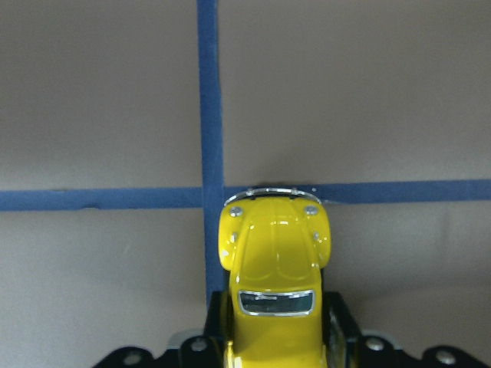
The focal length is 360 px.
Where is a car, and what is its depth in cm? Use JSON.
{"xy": [273, 229], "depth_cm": 14.3}
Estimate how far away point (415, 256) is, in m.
0.171
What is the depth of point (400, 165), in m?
0.166
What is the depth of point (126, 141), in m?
0.168
